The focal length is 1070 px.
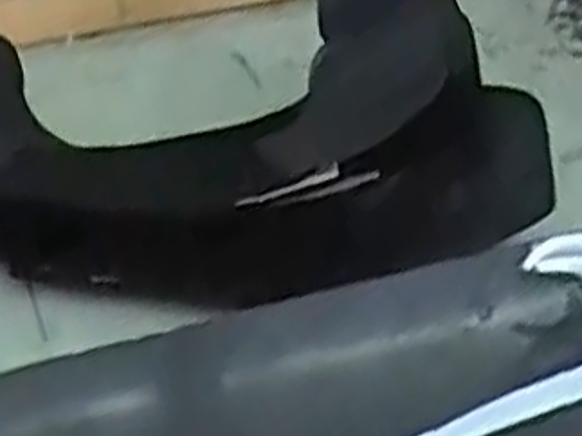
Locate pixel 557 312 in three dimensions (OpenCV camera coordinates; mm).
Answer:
(113, 40, 463)

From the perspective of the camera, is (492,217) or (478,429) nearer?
(478,429)

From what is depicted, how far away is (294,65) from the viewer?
685 mm

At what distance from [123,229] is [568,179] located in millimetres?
251

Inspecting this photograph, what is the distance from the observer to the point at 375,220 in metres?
0.561

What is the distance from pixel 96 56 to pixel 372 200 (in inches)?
9.25

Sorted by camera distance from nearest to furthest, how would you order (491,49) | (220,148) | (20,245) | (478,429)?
1. (478,429)
2. (20,245)
3. (220,148)
4. (491,49)

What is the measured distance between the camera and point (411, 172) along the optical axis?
1.831ft

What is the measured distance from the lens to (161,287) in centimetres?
52.4

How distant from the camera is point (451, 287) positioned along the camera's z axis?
0.464 metres

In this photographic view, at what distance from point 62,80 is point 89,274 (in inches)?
7.11

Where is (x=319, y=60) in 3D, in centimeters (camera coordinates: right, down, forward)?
(1.6, -8.7, 59.2)

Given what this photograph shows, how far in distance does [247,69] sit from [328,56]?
0.116 m

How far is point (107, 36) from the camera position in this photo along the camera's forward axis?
713 millimetres

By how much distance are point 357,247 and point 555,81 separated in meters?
0.205

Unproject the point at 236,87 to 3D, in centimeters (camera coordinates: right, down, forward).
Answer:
(-3.4, -8.3, 67.6)

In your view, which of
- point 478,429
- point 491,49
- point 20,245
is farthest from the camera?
point 491,49

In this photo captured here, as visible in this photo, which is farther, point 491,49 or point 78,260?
point 491,49

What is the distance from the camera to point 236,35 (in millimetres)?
717

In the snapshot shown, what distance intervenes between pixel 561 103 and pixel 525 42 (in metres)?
0.073

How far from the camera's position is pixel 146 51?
70.4 cm

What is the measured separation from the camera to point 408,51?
0.568 metres

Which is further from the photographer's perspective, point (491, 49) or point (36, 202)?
point (491, 49)
